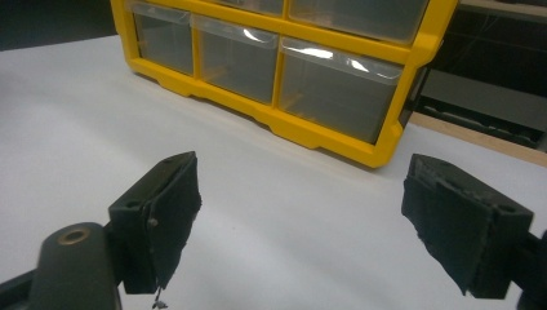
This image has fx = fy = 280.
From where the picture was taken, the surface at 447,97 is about 177.1 centimeters away.
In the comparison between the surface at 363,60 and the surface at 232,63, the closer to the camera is the surface at 363,60.
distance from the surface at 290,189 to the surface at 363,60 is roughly 12.8 centimeters
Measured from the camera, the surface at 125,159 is 26.1 centimeters away.
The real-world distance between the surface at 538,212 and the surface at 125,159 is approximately 38.5 centimeters.
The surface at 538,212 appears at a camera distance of 25.6 centimeters.
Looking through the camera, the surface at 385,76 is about 23.3 centimeters away.
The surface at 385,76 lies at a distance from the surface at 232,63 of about 17.4 centimeters.
